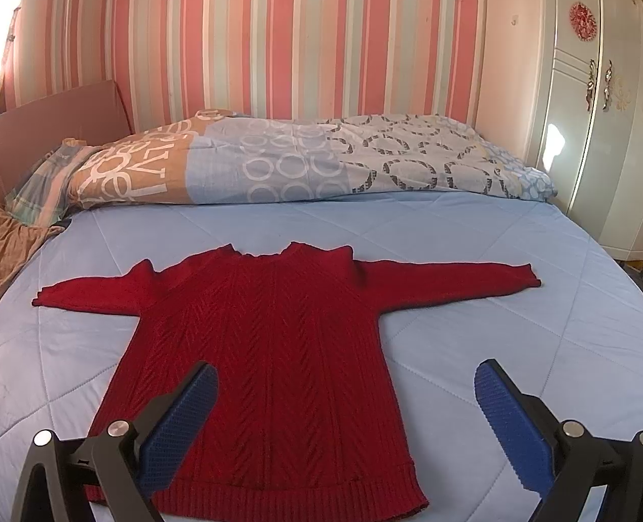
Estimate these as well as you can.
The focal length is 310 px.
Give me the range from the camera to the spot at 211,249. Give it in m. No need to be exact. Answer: Depth: 0.70 metres.
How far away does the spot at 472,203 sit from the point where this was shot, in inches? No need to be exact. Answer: The depth is 35 inches.
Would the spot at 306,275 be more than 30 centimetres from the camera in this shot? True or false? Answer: True
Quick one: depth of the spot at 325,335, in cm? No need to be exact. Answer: Looks like 47 centimetres.
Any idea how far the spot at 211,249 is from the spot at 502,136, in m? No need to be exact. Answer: I get 1.46 metres.
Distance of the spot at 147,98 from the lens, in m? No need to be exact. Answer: It's roughly 1.55 metres from the lens.
